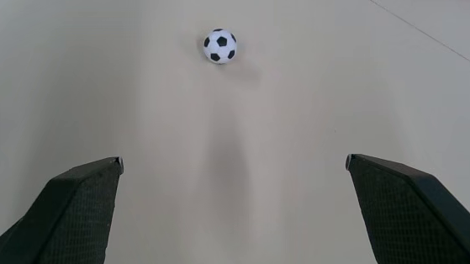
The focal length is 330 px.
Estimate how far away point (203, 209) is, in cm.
17.2
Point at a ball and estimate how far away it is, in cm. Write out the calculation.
Position in the image: (220, 42)
Endpoints: (220, 29), (220, 63)
Span in pixels = 63 - 29 = 34 px
True span ≈ 2.3 cm
Depth = focal length · true span / span in pixels = 330 · 2.3 / 34 = 22.3 cm
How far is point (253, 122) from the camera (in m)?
0.214
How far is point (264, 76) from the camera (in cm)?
24.1
